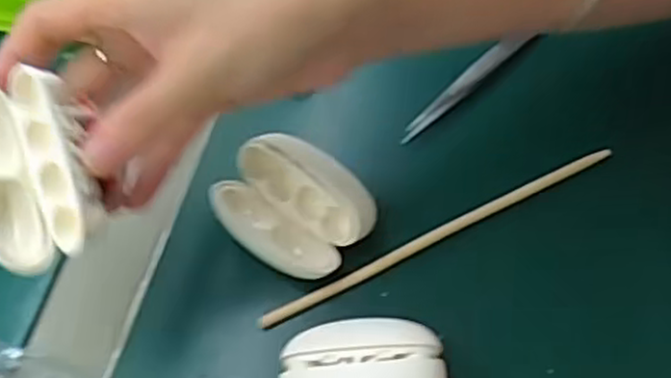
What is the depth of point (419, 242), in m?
0.349
